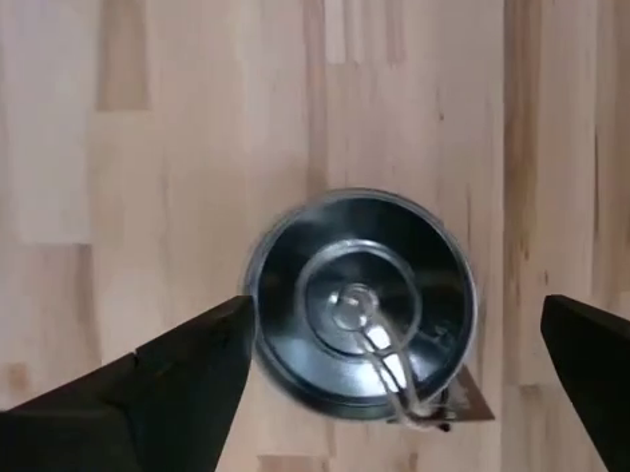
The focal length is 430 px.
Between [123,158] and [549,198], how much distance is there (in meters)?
0.222

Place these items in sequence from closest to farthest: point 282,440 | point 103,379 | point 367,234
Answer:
point 103,379 → point 367,234 → point 282,440

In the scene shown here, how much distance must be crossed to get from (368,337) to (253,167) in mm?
125

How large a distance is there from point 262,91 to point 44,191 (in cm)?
13.3

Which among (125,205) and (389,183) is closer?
(389,183)

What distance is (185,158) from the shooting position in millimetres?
238

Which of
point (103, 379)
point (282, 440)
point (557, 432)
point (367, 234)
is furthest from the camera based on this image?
point (282, 440)

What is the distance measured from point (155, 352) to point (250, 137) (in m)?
0.169

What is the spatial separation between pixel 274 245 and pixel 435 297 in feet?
0.175

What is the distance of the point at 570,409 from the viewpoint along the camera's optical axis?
21.0 centimetres

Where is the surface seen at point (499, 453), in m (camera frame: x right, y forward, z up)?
(0.099, 0.219, -0.117)

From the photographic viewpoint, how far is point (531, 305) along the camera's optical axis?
20.9 centimetres

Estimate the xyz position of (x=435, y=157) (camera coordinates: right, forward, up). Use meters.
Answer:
(0.061, 0.212, 0.040)

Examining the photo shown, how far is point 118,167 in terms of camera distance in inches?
9.67

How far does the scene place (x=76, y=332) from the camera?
0.853ft

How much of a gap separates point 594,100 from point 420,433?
0.192 meters

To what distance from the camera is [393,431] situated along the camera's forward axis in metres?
0.230

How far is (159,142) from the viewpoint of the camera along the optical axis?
24.0 cm

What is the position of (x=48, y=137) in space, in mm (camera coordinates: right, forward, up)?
(-142, 252, 53)

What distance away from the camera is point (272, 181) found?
23.0 cm

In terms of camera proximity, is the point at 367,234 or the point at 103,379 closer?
the point at 103,379

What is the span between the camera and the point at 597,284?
0.201 metres

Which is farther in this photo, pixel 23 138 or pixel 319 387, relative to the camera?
pixel 23 138
